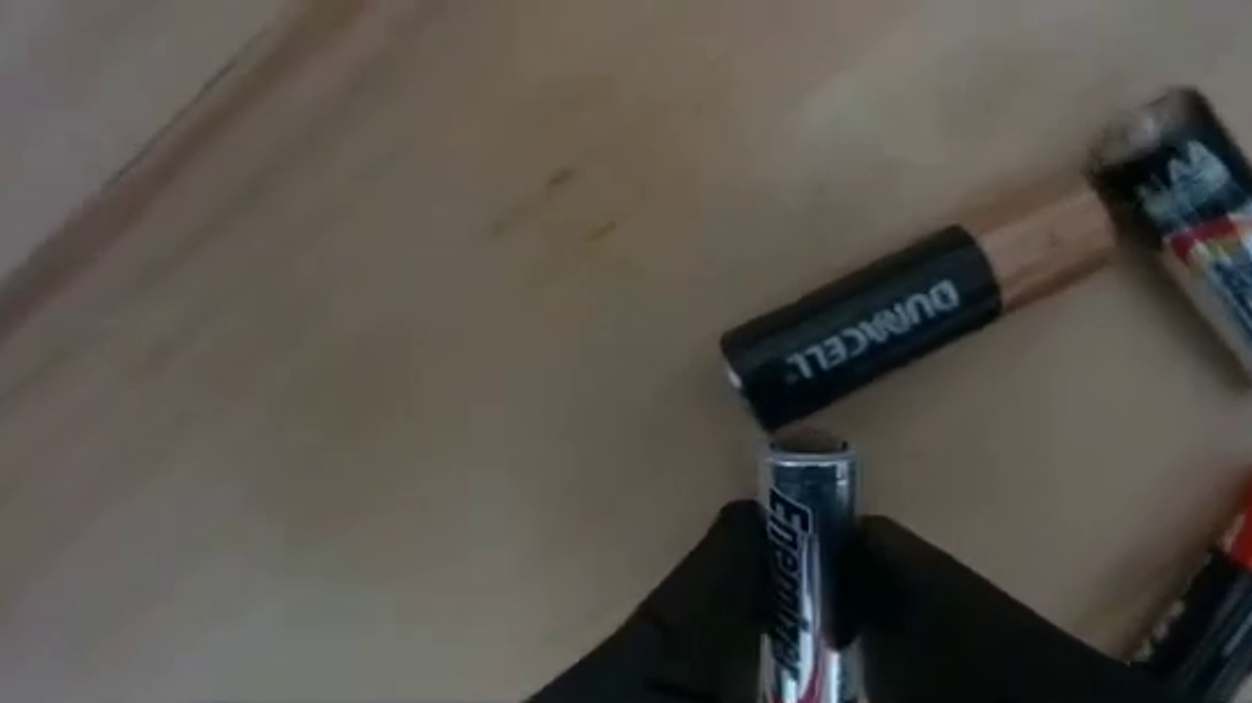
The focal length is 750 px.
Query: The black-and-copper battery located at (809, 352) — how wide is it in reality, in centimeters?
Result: around 1.2 centimeters
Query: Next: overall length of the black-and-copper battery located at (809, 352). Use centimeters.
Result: around 4.5 centimeters
